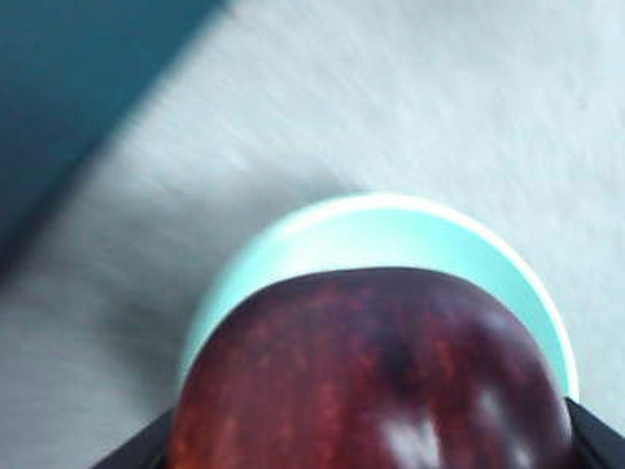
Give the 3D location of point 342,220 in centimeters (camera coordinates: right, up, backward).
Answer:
(1.0, 0.5, -25.3)

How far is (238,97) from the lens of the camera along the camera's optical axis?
0.982 ft

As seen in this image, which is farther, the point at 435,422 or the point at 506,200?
the point at 506,200

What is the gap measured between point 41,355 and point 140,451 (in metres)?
0.17

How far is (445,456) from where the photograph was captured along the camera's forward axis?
3.43 inches

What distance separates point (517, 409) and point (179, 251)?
0.20m

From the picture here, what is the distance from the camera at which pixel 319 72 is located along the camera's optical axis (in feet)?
1.01

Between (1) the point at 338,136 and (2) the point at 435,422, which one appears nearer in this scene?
(2) the point at 435,422

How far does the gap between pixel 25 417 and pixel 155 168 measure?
9.8cm

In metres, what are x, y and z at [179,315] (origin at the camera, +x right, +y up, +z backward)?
(-0.048, -0.029, -0.273)

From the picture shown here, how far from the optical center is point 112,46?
0.960 feet

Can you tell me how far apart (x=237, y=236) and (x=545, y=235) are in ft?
0.42

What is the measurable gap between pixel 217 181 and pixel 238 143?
1.8 cm

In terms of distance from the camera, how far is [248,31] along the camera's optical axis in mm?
308

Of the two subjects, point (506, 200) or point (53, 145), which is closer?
point (53, 145)

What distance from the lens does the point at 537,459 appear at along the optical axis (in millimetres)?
91

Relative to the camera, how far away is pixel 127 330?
26.9 cm

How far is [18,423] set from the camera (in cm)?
25.5

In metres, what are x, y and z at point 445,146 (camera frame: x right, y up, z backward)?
(0.055, 0.037, -0.308)

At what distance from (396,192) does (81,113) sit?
0.12m

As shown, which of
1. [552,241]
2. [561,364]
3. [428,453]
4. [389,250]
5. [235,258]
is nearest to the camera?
[428,453]

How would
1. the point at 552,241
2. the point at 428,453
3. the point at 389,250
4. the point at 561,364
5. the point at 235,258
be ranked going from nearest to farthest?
the point at 428,453 < the point at 561,364 < the point at 389,250 < the point at 235,258 < the point at 552,241

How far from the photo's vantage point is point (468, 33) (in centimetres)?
32.5
